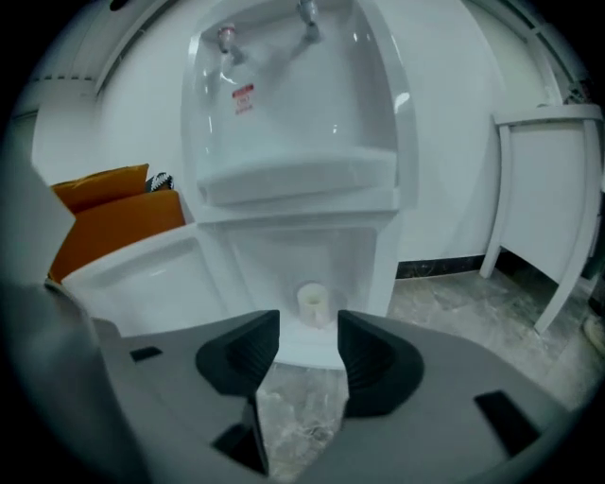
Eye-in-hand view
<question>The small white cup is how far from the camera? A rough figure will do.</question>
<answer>Somewhere near 0.33 m.</answer>
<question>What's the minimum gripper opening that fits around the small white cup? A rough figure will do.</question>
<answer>Somewhere near 0.08 m.</answer>
